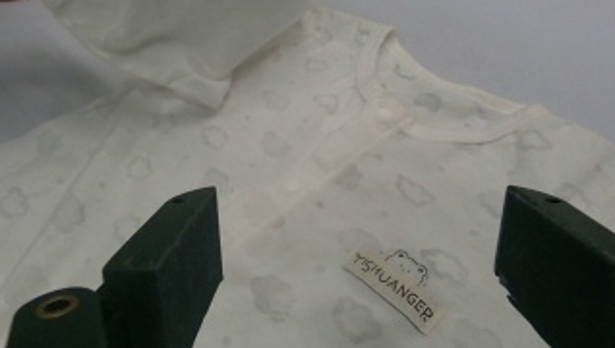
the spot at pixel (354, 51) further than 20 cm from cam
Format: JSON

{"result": true}

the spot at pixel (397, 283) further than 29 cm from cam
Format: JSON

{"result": false}

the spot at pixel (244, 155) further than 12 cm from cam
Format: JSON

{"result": true}

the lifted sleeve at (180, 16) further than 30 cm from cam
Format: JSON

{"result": false}

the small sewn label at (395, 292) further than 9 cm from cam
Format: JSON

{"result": true}

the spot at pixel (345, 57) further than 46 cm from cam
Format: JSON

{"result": false}

